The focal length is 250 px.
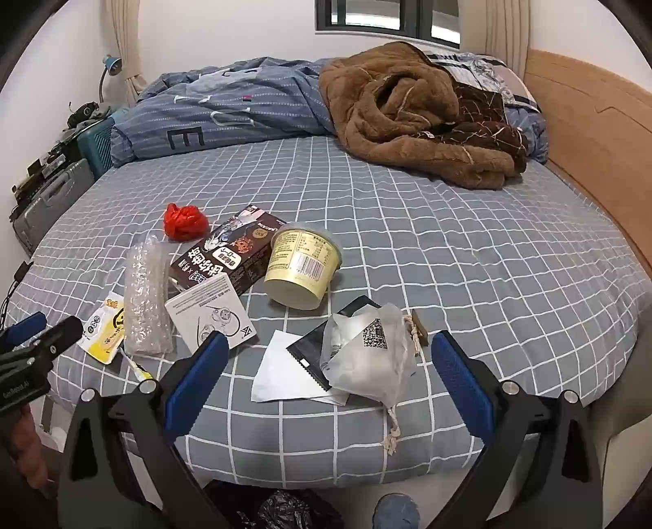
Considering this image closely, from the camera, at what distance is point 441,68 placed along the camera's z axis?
0.622m

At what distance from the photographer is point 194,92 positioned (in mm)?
696

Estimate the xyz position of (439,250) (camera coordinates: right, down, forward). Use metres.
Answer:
(0.167, -0.023, 0.365)

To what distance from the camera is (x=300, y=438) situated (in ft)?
0.607

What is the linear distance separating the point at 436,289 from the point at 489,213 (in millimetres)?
262

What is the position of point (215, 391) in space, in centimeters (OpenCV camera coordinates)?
(-11.4, 12.3, 20.4)

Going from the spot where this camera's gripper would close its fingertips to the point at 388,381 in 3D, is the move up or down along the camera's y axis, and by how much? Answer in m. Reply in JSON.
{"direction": "down", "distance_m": 0.056}

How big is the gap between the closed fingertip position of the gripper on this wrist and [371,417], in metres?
0.130

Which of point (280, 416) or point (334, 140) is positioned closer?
point (280, 416)

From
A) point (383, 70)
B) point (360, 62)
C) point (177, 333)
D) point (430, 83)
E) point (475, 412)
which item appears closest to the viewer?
point (475, 412)

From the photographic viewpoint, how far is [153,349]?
218 millimetres

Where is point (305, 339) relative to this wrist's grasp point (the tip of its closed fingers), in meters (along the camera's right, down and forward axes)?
(-0.028, 0.039, 0.119)

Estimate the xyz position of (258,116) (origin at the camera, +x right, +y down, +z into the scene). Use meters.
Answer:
(-0.243, -0.490, 0.700)

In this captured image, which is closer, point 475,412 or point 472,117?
point 475,412

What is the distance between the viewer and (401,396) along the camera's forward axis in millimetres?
211

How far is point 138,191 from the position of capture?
55.1 centimetres

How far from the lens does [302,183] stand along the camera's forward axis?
0.524m

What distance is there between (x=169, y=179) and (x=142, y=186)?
0.101m

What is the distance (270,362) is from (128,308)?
18.7cm

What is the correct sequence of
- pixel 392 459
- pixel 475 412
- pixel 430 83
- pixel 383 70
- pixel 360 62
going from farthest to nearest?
pixel 360 62 → pixel 383 70 → pixel 430 83 → pixel 392 459 → pixel 475 412

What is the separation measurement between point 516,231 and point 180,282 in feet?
1.854

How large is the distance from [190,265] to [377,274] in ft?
0.790

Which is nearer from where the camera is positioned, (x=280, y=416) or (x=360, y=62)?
(x=280, y=416)

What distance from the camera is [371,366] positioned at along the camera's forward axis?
0.180 m

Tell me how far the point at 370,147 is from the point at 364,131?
2.42 inches

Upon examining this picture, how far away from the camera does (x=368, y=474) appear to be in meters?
0.176

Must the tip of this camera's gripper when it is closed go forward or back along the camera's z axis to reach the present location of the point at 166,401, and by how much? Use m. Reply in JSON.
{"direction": "back", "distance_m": 0.073}
